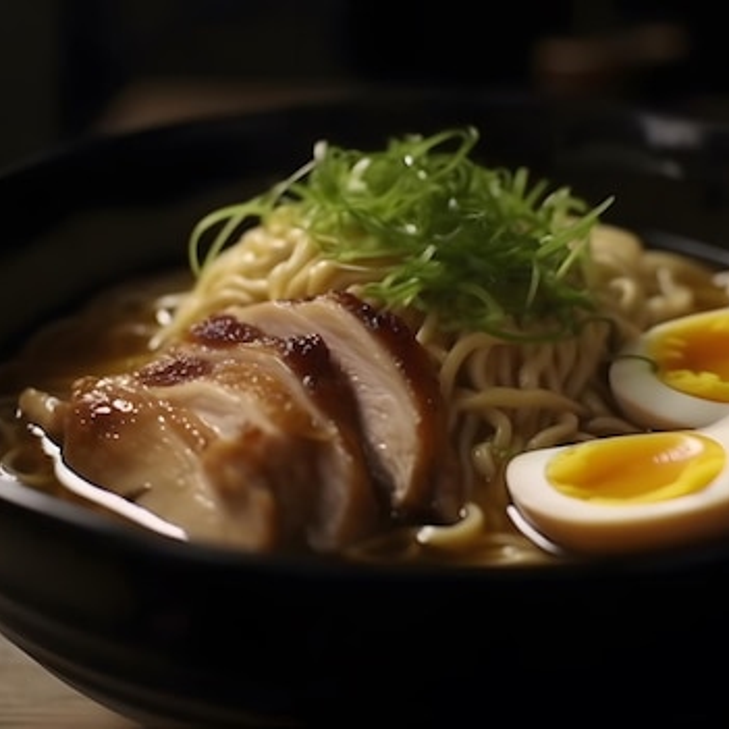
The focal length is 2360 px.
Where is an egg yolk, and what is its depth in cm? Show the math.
Position in the image: (636, 468)
Endpoints: (545, 474), (723, 460)
Apparent size = √((723 − 545)² + (474 − 460)²) = 179 px
Physical size ≈ 3.2 cm
Depth = focal length × physical size / apparent size = 2360 × 3.2 / 179 = 42.2 cm
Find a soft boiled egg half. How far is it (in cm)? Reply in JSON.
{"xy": [663, 484], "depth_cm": 41.1}
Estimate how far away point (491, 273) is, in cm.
45.2
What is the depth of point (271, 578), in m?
0.332
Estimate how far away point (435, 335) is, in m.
0.447
